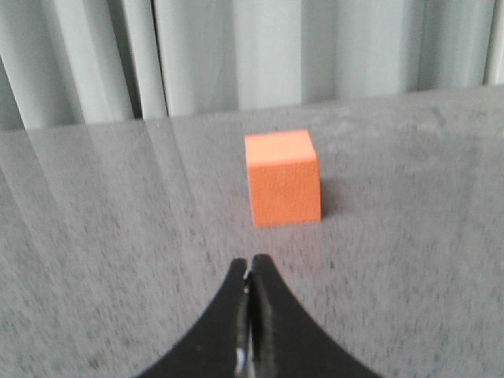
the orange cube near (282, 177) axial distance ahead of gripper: 7.9 inches.
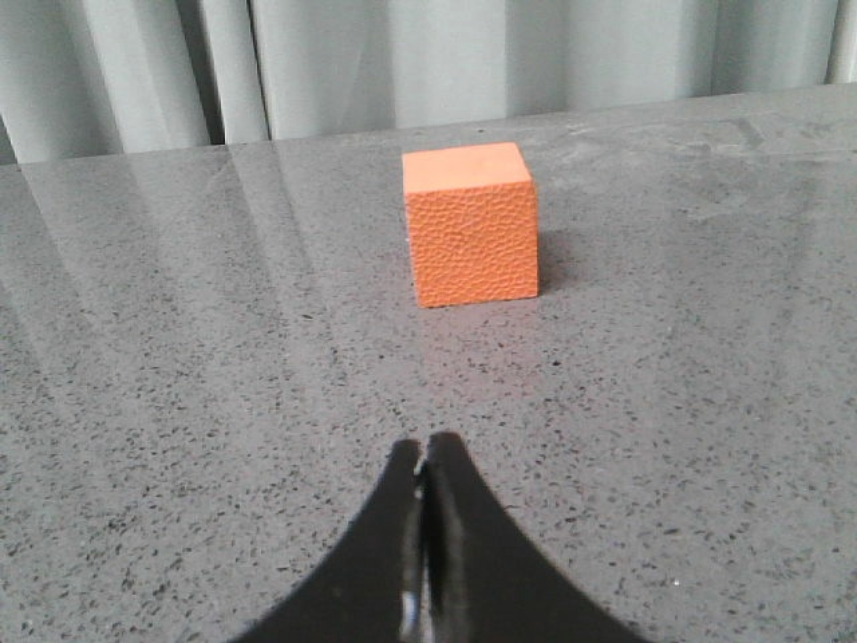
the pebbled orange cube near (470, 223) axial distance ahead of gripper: 7.7 inches.
